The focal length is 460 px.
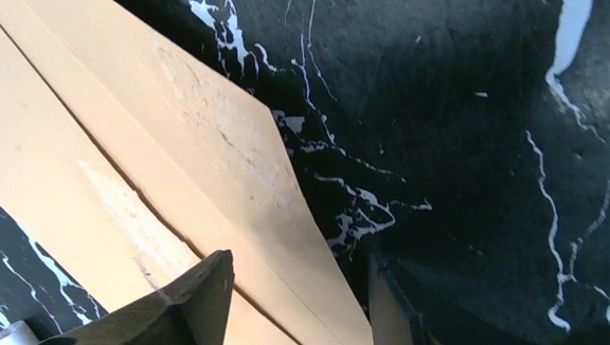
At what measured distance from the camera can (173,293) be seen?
0.103 metres

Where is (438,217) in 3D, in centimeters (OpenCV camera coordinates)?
(4.2, 1.4, 14.2)

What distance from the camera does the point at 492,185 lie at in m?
0.131

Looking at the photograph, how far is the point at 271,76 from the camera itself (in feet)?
0.473

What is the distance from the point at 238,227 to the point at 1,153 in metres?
0.123

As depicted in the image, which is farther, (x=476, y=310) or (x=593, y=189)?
(x=476, y=310)

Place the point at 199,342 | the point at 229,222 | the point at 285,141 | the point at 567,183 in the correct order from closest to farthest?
the point at 199,342, the point at 567,183, the point at 285,141, the point at 229,222

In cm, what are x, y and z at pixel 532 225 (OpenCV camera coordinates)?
(6.7, 1.6, 13.1)

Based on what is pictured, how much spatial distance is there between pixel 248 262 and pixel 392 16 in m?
0.109

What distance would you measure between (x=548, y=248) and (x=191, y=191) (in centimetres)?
12.6

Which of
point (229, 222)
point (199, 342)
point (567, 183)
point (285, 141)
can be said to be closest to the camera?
point (199, 342)

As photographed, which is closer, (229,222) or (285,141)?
(285,141)

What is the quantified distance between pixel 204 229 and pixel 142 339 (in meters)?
0.109

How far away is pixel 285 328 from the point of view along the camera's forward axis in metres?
0.193

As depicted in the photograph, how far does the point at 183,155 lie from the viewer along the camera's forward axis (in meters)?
0.170

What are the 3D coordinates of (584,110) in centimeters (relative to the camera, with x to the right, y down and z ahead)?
(7.0, -1.6, 11.4)

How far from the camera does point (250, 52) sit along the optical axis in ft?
0.471

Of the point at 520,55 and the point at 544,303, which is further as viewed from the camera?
the point at 544,303

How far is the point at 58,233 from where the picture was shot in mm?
227

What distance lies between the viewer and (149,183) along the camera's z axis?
18.7 centimetres

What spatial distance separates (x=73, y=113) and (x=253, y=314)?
0.359ft

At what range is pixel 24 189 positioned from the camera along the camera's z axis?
0.726ft
